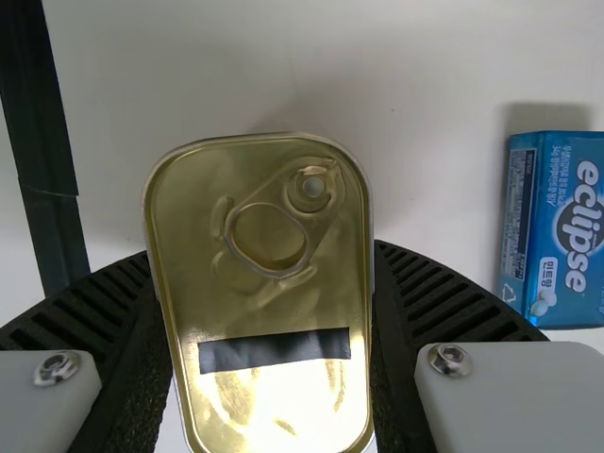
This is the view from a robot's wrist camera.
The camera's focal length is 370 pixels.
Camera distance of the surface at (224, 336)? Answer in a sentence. The surface at (224, 336) sits 0.092 m from the camera.
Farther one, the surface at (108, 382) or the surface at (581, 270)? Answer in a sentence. Comparing the surface at (108, 382) with the surface at (581, 270), the object at greater depth is the surface at (581, 270).
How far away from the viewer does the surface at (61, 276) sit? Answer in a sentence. Relative to the camera, the surface at (61, 276) sits at a depth of 0.144 m.
